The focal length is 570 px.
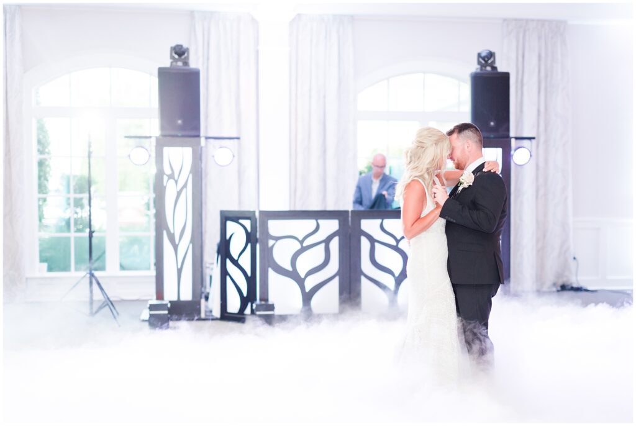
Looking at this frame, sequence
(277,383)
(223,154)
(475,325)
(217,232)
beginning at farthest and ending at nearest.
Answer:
(217,232) → (223,154) → (277,383) → (475,325)

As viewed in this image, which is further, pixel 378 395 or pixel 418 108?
pixel 418 108

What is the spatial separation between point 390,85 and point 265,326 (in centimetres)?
358

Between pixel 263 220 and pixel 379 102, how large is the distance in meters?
2.75

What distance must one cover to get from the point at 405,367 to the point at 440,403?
0.25 meters

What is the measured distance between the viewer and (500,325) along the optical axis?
15.4ft

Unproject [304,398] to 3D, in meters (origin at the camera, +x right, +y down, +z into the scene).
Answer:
(-0.07, 1.01, 3.13)

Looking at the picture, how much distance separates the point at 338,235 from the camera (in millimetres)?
5086

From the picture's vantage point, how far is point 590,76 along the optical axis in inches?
281

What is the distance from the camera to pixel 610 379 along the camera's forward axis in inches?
137

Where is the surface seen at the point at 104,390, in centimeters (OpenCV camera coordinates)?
(-122, 101, 328)

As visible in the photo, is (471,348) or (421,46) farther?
(421,46)

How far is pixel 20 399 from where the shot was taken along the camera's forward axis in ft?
10.2

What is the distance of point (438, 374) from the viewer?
9.41ft

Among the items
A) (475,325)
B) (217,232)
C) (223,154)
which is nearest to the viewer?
(475,325)

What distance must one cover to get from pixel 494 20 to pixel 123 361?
570cm

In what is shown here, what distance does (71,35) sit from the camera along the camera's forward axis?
21.0 ft

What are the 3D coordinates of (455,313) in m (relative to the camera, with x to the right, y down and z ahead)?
(0.69, 0.50, 2.86)

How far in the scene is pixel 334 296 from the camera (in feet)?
16.7

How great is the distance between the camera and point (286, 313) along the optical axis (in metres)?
5.06

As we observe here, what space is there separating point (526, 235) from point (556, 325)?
2130 mm

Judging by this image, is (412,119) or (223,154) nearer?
(223,154)

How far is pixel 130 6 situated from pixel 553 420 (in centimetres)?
579
